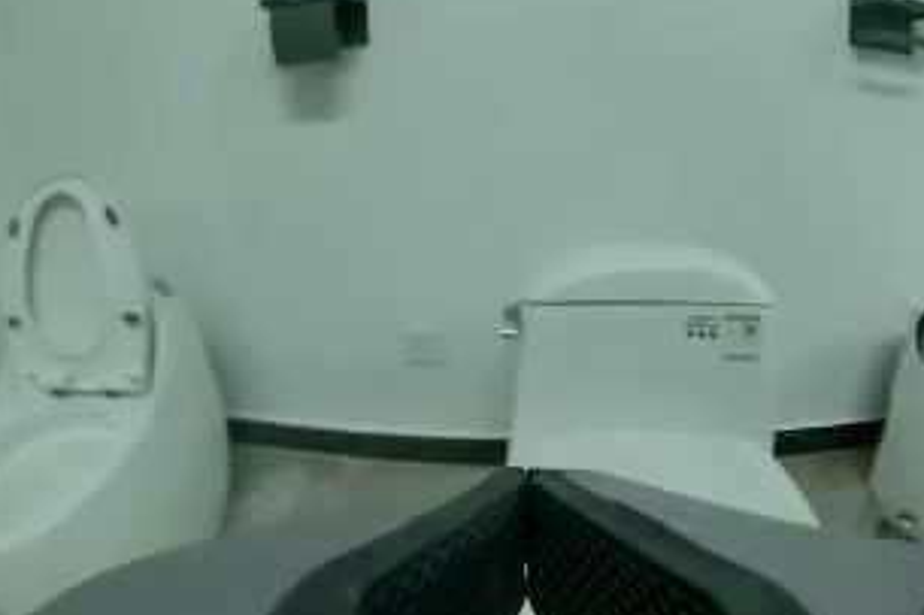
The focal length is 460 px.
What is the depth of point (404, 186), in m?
0.913
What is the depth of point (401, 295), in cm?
99.0
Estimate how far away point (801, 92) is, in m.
0.828
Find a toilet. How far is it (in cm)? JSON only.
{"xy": [110, 407], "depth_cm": 66.0}
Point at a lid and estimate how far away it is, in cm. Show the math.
Location: (610, 274)
Edges: (537, 274), (755, 274)
Size in the image = 755 - 537 = 218 px
Real size: about 32.5 cm
Depth = focal length * real size / size in the image = 460 * 32.5 / 218 = 68.6 cm
